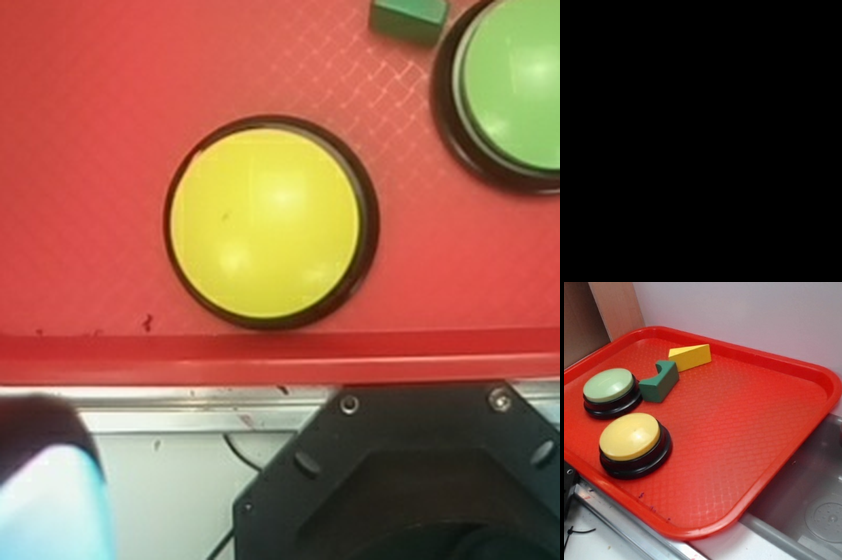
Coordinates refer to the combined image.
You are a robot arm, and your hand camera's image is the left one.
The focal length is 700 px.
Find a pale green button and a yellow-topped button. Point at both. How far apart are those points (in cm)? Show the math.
Pale green button: pixel (546, 85), depth ≈ 26.7 cm
Yellow-topped button: pixel (271, 220), depth ≈ 25.7 cm
Difference across the image ≈ 11.6 cm
Depth difference = 26.7 - 25.7 = 1.0 cm
Total distance = √(difference across the image² + depth difference²) = √(11.6² + 1.0²) = 11.6 cm
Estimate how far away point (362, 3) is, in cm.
30.3
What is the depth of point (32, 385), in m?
0.28
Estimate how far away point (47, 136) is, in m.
0.30
